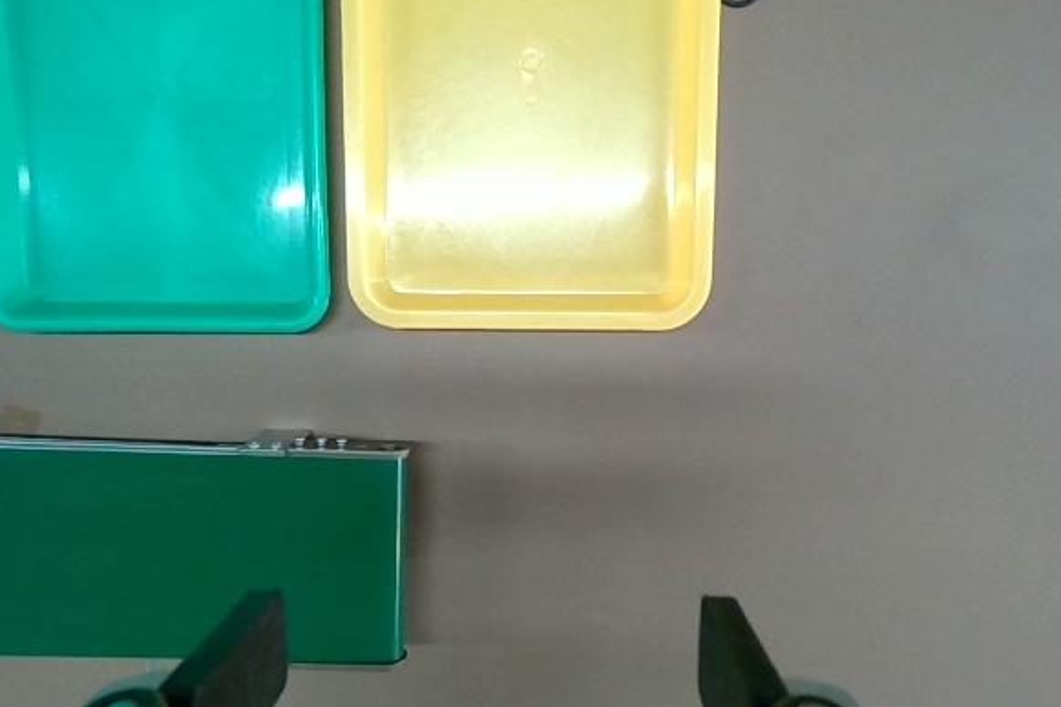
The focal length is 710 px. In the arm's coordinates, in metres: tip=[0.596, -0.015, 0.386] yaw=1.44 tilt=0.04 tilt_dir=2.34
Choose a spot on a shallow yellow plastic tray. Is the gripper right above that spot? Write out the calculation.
Shallow yellow plastic tray: pixel (528, 116)
Spot straight below the gripper: (513, 391)
Error right in the image ≈ 0.013 m
Error up in the image ≈ 0.207 m
Image right, in the arm's axes = (cos(yaw), sin(yaw)) = (cos(1.44), sin(1.44)) = (0.130, 0.991)
Image up, in the arm's axes = (-sin(yaw), cos(yaw)) = (-0.991, 0.130)
Move = error right × image right + error up × image up = 0.013 × (0.130, 0.991) + 0.207 × (-0.991, 0.130) = (-0.203, 0.040) m
Goal = tip + move = (0.596, -0.015) + (-0.203, 0.040) = (0.393, 0.025) m
Distance to move = √((-0.203)² + 0.040²) = 0.207 m
Lined up (within 0.02 m)? 0.207 ≥ 0.02, so no
